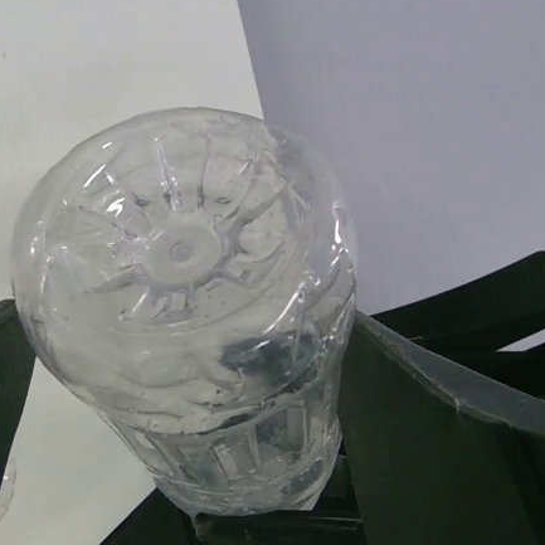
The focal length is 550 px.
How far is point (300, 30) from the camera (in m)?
0.723
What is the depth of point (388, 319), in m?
0.200
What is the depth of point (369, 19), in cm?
68.0
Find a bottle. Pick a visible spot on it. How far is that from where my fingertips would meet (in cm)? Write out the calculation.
Where the fingertips would meet: pixel (177, 310), depth ≈ 14.9 cm
Bottle: pixel (181, 252), depth ≈ 12.1 cm
Ahead = object depth - fingertip depth = 12.1 - 14.9 = -2.8 cm
Right of the fingertips ≈ 0.2 cm
Down from the fingertips ≈ -1.6 cm
Total distance = √(ahead² + right² + down²) = √((-2.8)² + 0.2² + (-1.6)²) = 3.2 cm
